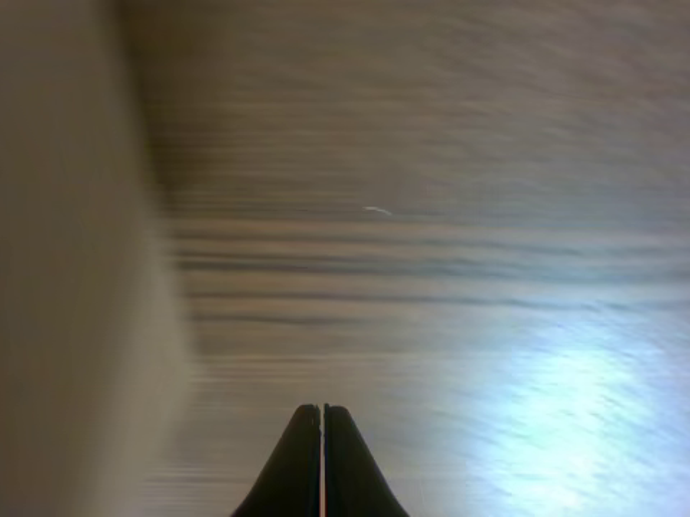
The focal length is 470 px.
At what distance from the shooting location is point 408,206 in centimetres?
15.5

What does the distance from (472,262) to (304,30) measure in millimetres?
92

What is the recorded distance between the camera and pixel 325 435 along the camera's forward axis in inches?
3.08

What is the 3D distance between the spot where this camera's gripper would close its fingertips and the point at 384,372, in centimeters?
7.9

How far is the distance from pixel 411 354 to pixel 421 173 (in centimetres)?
6.5

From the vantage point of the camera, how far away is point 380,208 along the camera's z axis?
0.510 ft

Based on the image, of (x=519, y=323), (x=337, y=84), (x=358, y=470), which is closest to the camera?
(x=358, y=470)

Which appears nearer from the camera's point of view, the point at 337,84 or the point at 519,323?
the point at 337,84

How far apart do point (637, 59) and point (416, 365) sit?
12.1 cm

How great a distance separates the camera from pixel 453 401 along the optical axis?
0.175m

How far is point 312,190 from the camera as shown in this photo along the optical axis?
0.153 meters

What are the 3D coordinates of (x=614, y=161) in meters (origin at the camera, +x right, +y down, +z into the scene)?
(0.087, -0.031, 0.153)

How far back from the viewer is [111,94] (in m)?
0.141

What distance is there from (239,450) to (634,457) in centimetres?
15.3

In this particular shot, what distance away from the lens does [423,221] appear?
15.7cm

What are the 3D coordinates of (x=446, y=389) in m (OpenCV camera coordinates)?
(0.037, 0.049, 0.174)

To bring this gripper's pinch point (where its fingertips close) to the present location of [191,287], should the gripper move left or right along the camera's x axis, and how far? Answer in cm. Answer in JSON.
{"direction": "left", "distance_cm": 4.9}

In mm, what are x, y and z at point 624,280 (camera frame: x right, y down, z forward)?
(96, 8, 164)

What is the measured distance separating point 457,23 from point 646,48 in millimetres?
58

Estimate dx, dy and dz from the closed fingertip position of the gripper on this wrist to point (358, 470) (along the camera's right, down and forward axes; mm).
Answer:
(6, -4, -29)

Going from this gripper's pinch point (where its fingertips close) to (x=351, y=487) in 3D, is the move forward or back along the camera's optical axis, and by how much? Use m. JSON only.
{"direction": "back", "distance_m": 0.033}

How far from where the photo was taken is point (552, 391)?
0.175m

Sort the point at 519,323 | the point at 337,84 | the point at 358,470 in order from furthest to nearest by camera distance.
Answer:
the point at 519,323, the point at 337,84, the point at 358,470

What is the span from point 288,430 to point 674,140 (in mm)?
151

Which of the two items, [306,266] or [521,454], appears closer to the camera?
[306,266]

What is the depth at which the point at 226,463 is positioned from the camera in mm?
181

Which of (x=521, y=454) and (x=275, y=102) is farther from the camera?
(x=521, y=454)
